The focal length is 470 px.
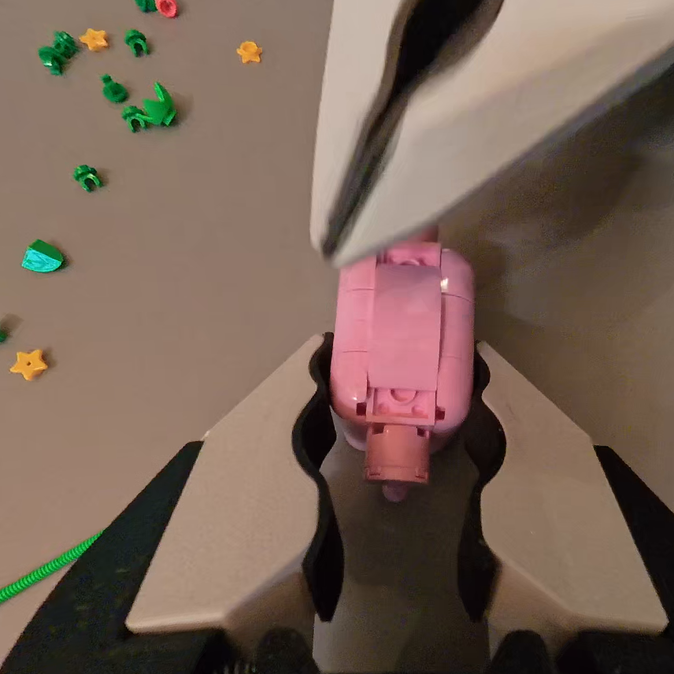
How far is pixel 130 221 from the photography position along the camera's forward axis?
0.188 meters

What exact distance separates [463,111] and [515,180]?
131 millimetres

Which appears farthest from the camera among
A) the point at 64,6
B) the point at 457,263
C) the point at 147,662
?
the point at 64,6

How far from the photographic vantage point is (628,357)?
0.153m

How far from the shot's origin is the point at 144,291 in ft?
0.580

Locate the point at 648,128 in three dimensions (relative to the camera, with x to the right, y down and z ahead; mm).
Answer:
(132, -87, 190)

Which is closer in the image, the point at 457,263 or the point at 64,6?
the point at 457,263

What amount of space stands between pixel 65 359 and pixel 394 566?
0.126 meters

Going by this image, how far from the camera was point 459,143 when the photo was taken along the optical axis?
7.1 cm

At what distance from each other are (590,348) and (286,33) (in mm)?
180

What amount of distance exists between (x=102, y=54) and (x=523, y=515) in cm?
23.6

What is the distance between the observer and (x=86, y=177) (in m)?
0.190

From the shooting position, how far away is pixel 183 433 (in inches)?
6.14

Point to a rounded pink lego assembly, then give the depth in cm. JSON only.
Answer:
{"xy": [403, 351], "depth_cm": 10.6}

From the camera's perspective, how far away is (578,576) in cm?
6.0

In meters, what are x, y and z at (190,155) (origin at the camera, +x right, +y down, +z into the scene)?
(-0.052, -0.066, 0.198)

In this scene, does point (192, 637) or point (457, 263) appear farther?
point (457, 263)

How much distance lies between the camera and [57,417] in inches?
6.36
